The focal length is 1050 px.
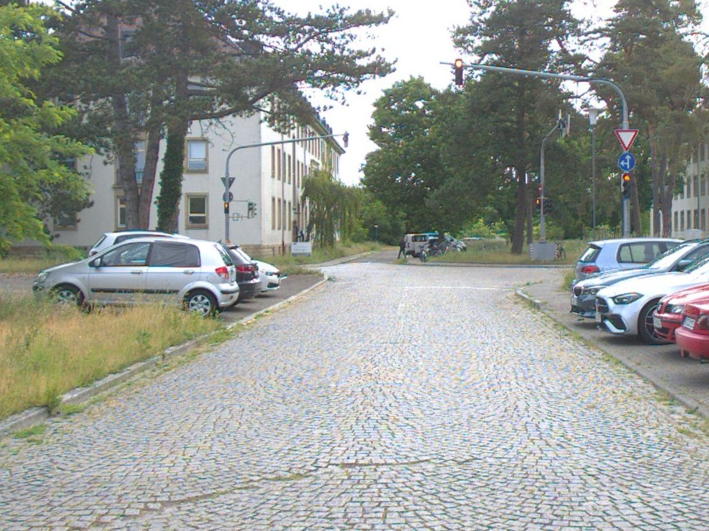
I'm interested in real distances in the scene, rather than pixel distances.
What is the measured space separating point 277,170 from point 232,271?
2223 inches

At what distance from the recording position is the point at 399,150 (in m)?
75.7

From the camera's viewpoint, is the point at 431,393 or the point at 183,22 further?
the point at 183,22

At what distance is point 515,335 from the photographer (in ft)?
54.1

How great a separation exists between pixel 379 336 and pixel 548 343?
8.59 ft

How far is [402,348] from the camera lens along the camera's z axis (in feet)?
48.2

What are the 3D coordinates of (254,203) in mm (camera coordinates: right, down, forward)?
(-5623, -3351, 60334)

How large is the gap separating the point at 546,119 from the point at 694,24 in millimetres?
23201

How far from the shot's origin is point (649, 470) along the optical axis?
6.98 metres

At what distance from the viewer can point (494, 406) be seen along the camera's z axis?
9.60 metres

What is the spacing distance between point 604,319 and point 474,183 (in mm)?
45767

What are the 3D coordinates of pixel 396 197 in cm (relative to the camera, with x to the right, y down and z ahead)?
(305, -478, 7670)

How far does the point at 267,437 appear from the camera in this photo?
8343mm

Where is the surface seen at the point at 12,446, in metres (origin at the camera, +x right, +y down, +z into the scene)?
(-2.69, 1.37, 8.70)

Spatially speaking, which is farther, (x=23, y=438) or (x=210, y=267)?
(x=210, y=267)

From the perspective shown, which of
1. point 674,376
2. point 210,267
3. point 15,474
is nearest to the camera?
point 15,474

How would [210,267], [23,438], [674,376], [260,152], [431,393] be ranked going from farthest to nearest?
1. [260,152]
2. [210,267]
3. [674,376]
4. [431,393]
5. [23,438]

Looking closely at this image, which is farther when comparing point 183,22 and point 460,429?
point 183,22

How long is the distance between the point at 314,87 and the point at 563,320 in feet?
65.0

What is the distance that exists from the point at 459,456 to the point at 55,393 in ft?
14.6

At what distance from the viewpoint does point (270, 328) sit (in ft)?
61.9

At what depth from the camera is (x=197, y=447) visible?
26.1 ft

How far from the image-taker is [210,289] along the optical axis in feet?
66.1
